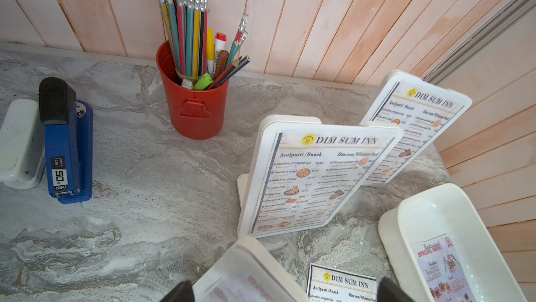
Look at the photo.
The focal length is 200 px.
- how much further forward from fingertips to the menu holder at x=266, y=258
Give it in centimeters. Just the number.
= 2.7
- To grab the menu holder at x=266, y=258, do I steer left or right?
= left
